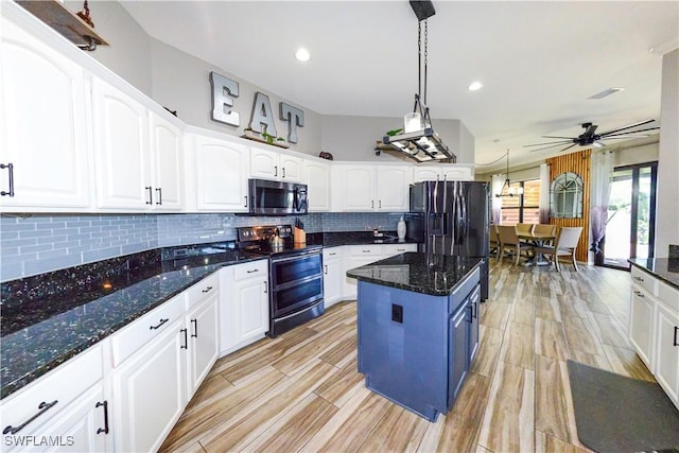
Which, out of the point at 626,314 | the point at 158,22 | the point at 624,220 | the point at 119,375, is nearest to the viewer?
the point at 119,375

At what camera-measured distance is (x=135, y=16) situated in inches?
82.9

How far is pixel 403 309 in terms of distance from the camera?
171 centimetres

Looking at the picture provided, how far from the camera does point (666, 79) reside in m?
2.45

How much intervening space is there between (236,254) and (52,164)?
5.41ft

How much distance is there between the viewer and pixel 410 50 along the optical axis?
99.7 inches

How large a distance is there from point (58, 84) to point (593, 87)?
5.05 m

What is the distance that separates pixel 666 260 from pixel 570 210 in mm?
5256

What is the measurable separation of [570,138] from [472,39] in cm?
459

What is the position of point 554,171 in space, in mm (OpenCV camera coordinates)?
(5765, -1480, 7020)

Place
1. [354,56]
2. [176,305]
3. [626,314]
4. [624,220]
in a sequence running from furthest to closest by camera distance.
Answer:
1. [624,220]
2. [626,314]
3. [354,56]
4. [176,305]

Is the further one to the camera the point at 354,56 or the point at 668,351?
the point at 354,56

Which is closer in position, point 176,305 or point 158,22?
point 176,305

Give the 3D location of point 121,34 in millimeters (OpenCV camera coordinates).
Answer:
(-1670, -1471, 2004)

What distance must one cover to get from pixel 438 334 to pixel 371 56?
103 inches

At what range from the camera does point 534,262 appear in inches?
248

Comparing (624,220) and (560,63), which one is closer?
(560,63)

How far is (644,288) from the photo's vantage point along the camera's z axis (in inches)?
82.6

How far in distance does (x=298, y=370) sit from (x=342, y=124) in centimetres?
354

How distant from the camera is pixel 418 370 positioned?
1.69 m

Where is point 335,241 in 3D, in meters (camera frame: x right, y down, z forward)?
(-0.06, 0.22, 3.95)

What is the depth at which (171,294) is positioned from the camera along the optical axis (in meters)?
1.47

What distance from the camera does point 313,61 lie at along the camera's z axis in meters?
2.73
